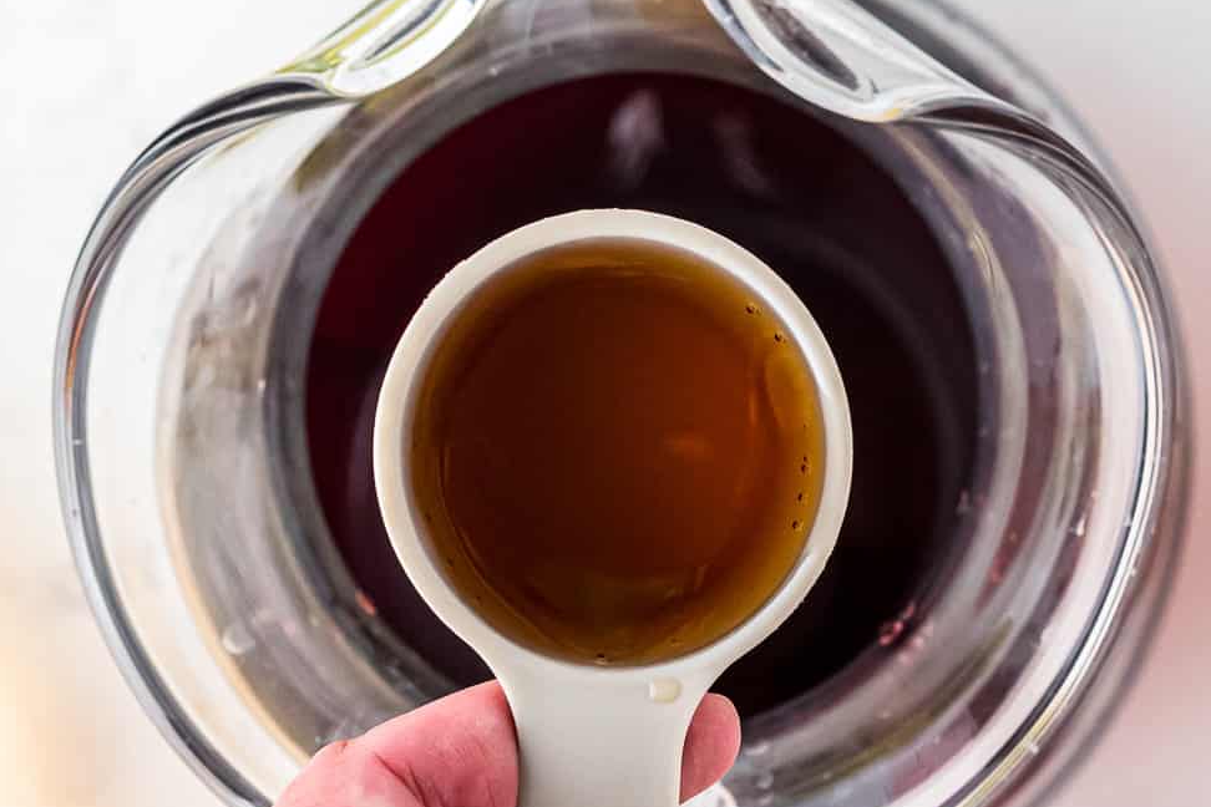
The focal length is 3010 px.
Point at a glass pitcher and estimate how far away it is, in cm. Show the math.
Location: (741, 145)
Endpoints: (214, 100), (1133, 659)
Apparent span = √((1133 − 214)² + (659 − 100)²) = 1076 px
Actual span ≈ 15.8 cm
Distance = focal length × actual span ÷ apparent span = 3010 × 15.8 ÷ 1076 = 44.2 cm
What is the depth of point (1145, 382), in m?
0.41
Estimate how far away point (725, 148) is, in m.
0.45
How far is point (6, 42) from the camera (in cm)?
49.3
